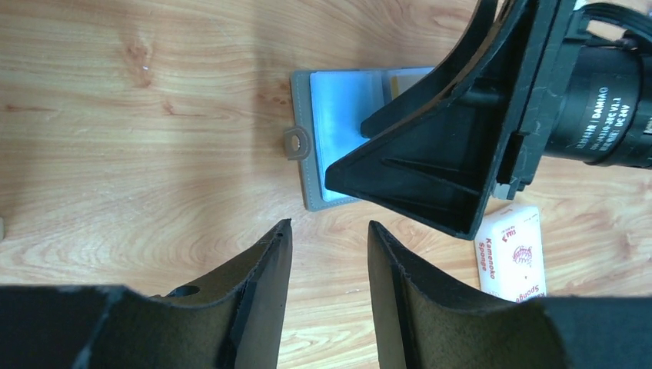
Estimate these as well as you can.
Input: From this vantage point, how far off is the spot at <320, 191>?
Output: 25.1 cm
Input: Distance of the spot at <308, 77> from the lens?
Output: 23.8 cm
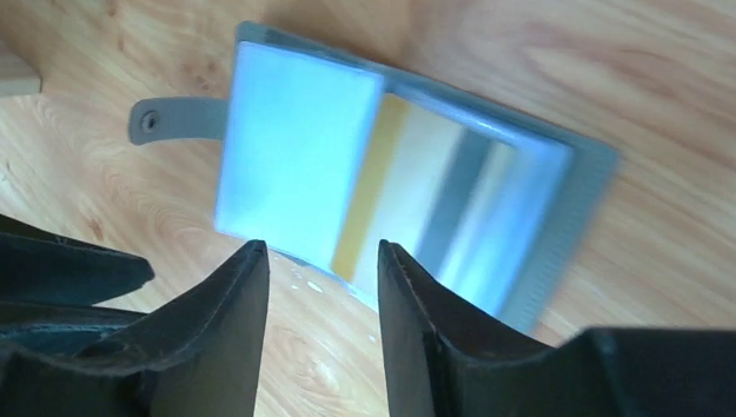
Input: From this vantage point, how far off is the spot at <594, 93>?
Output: 17.1 cm
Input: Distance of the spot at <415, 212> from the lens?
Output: 19.9 cm
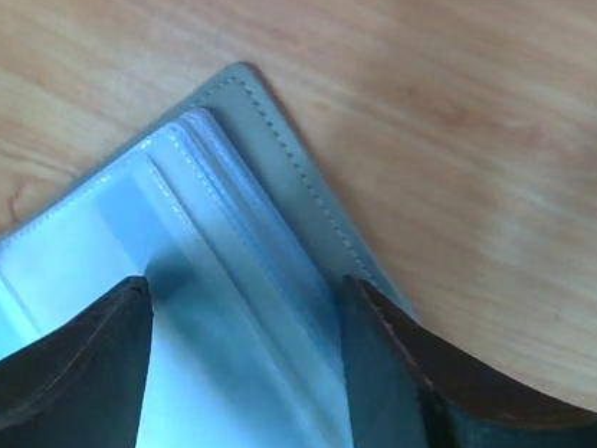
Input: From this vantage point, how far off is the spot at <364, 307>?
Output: 11.8 cm
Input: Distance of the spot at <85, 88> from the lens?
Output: 15.5 cm
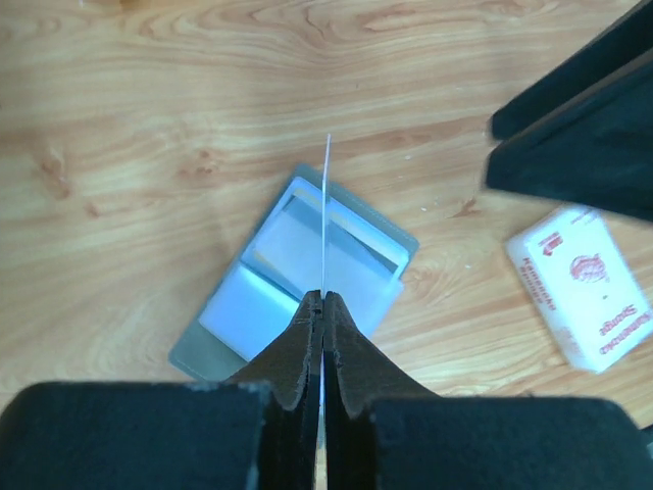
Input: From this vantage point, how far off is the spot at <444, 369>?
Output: 31.2 cm
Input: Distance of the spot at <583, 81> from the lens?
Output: 16.5 cm
